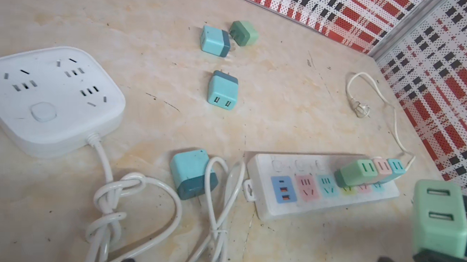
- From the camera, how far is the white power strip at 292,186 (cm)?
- Approximately 32.4 cm.
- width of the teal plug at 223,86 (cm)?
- 4.4 cm wide.
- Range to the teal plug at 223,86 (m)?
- It's about 0.361 m away.
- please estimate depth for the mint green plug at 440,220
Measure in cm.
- It's about 14.8 cm away.
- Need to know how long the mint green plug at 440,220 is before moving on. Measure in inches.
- Approximately 1.7 in.
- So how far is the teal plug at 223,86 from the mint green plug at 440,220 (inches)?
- 11.5 in or so.
